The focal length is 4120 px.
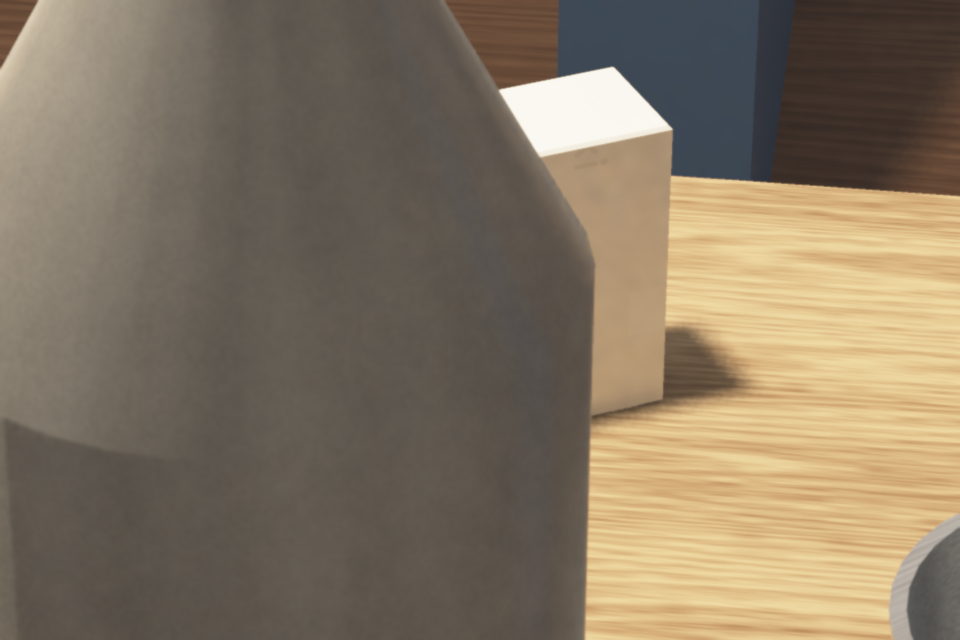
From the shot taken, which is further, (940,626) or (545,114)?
(545,114)

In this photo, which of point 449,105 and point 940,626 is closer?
point 449,105

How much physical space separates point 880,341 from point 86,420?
1.565 ft

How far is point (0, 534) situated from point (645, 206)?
403 mm

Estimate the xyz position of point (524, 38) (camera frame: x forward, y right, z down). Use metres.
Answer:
(2.393, 0.026, -0.164)

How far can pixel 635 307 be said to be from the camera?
2.960 feet

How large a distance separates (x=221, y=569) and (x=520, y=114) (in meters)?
0.404

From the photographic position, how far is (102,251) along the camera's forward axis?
483 mm

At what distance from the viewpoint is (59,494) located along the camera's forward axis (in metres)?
0.491

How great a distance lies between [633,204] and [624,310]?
2.7 centimetres

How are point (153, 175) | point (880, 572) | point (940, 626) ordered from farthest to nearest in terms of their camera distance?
point (880, 572) → point (940, 626) → point (153, 175)

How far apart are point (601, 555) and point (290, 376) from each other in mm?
392

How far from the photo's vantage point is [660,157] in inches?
34.81

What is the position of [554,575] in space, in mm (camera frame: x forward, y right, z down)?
(520, 9, 32)

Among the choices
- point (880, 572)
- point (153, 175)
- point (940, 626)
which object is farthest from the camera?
point (880, 572)

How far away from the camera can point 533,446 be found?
0.504 metres

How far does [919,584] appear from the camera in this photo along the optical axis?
27.83 inches

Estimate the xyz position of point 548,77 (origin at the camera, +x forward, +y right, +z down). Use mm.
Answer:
(2353, 39, -139)

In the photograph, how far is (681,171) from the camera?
198.9 cm

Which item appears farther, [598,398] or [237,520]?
[598,398]

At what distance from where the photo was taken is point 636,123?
0.882 meters

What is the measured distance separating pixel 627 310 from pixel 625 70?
3.509ft

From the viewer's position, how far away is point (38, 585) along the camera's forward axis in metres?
0.500
